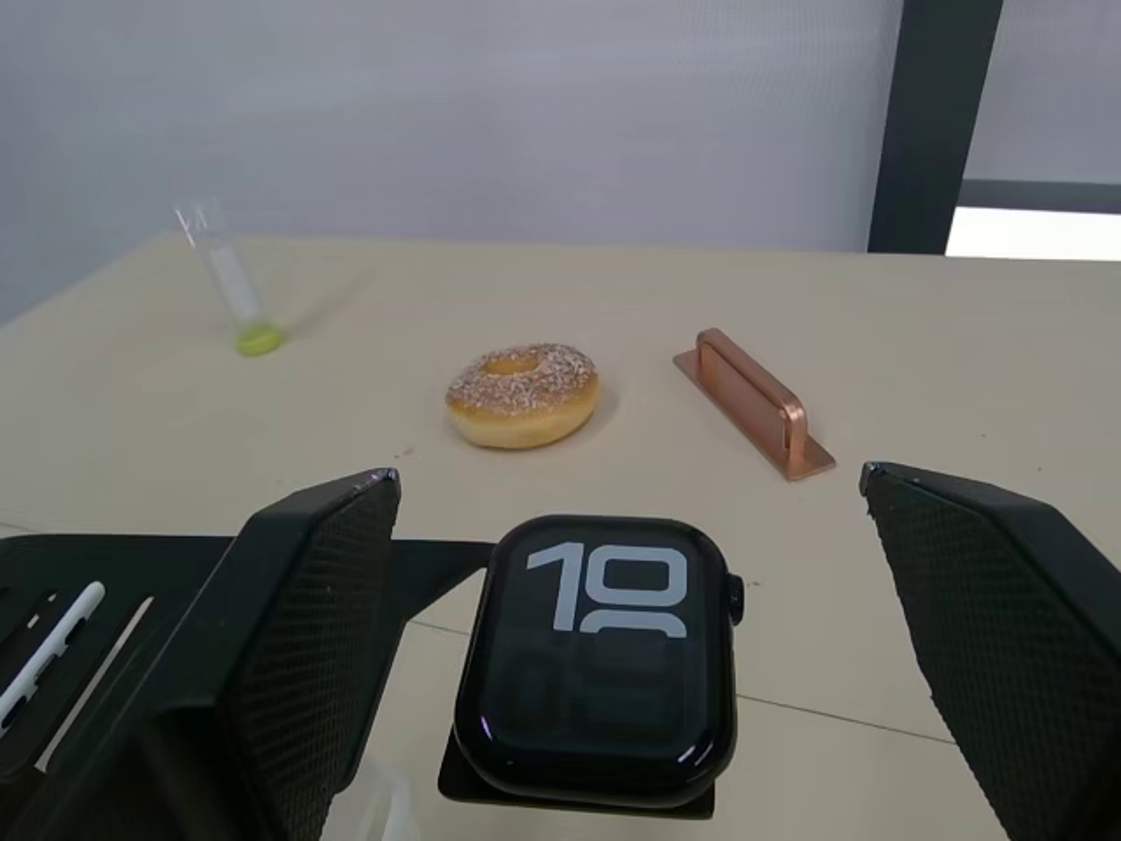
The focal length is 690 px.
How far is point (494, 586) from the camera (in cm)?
9.8
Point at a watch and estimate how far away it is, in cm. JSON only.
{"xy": [598, 657], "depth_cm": 8.6}
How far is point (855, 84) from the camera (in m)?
0.655
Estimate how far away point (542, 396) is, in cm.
39.3
